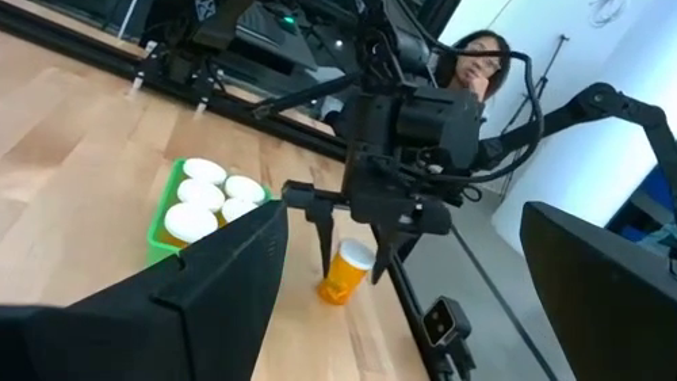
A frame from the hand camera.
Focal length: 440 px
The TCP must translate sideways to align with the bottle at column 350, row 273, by 0.015 metres left.
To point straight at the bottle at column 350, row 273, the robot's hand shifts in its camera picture down.
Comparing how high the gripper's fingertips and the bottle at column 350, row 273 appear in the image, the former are higher.
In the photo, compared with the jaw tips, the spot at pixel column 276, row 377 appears lower.
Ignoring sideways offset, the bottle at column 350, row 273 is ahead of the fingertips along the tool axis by 0.307 metres.
